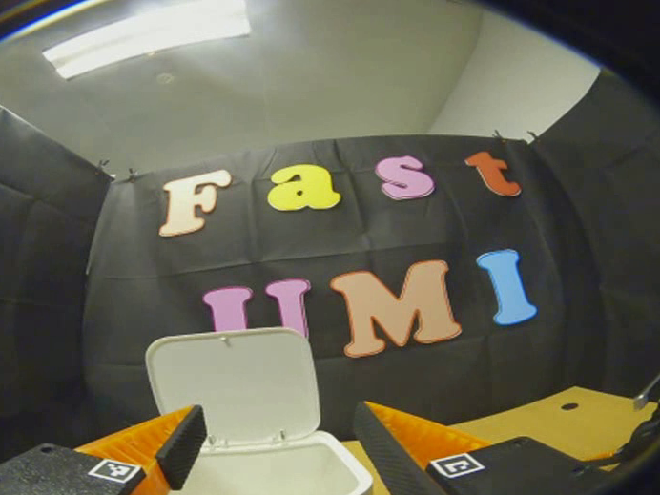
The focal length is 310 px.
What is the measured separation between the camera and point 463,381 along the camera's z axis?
799 mm

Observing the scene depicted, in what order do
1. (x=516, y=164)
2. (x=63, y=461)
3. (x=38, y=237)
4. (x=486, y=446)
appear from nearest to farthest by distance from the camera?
1. (x=63, y=461)
2. (x=486, y=446)
3. (x=38, y=237)
4. (x=516, y=164)

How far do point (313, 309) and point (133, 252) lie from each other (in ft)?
2.261

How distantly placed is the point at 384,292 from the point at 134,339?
0.823 metres

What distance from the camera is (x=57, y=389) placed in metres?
0.541

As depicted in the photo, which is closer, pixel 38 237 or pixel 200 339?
pixel 200 339

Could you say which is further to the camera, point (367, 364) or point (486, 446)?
point (367, 364)

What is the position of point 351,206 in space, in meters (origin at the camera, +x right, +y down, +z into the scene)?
(0.076, -0.161, 1.028)

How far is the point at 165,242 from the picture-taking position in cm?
94.5

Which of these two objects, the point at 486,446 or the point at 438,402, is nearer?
the point at 486,446

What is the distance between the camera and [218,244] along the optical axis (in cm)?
95.7

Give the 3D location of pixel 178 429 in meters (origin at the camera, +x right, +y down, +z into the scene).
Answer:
(-0.064, 0.090, 0.097)

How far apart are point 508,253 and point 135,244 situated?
51.58 inches

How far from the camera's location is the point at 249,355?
0.317 meters

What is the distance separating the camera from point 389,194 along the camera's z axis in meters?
1.054

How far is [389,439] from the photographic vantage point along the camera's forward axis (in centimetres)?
9.9

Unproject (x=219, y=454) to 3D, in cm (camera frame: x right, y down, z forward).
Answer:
(-12.6, 28.8, 26.8)

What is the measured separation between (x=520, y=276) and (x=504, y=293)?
0.293 feet

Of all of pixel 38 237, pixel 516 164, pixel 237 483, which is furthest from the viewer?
pixel 516 164

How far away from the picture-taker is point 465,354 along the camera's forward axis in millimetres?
826

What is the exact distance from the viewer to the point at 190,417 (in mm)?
111

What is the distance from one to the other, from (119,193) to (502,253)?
1.499 meters

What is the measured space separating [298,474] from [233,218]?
90.7cm
